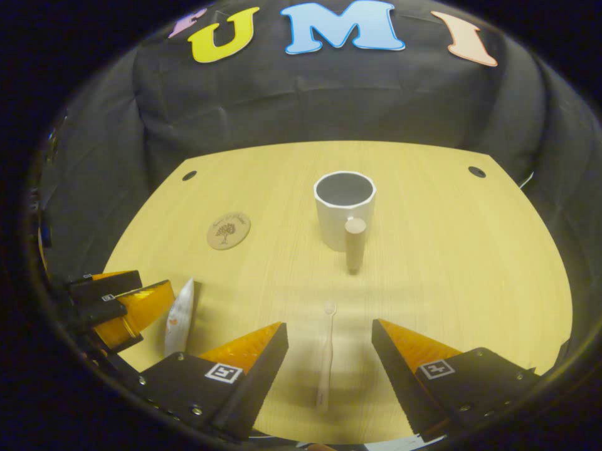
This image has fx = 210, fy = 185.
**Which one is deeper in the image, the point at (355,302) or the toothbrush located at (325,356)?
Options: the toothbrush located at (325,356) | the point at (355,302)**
the point at (355,302)

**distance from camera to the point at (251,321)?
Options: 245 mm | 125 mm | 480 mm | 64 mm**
245 mm

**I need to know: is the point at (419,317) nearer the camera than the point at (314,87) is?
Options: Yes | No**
Yes

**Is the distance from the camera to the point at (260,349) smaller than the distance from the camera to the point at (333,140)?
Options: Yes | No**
Yes

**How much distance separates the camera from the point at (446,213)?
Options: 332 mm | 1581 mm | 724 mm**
332 mm

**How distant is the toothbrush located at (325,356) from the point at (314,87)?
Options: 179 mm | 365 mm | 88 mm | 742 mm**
742 mm

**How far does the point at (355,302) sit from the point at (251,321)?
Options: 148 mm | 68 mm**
148 mm

